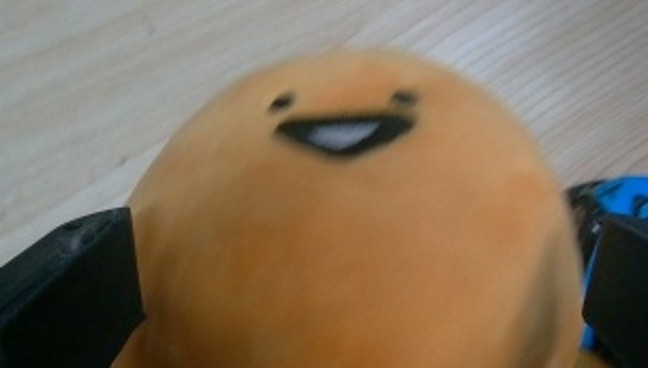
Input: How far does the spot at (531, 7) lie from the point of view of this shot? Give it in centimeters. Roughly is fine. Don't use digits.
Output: Twenty-three centimetres
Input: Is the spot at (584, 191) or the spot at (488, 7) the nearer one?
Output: The spot at (584, 191)
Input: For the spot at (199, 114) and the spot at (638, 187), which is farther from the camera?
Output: The spot at (199, 114)
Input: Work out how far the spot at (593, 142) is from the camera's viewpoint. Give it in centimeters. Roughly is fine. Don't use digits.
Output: Twenty centimetres
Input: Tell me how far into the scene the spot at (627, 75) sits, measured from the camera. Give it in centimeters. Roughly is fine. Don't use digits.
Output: Twenty-one centimetres
